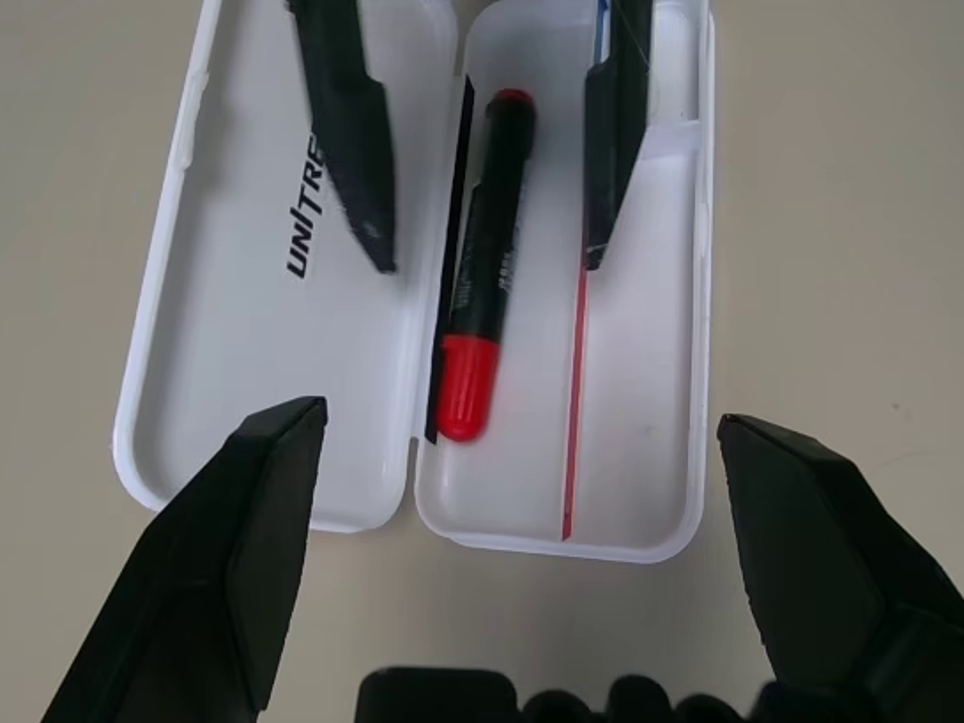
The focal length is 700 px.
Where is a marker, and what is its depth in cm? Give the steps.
Position in the image: (480, 296)
Endpoints: (453, 441), (517, 90)
Size in pixels = √((517 - 453)² + (441 - 90)²) = 357 px
Actual size ≈ 12.4 cm
Distance from the camera = focal length × actual size / size in pixels = 700 × 12.4 / 357 = 24.3 cm
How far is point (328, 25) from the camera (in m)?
0.171
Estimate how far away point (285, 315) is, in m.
0.204
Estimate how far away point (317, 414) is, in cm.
11.9
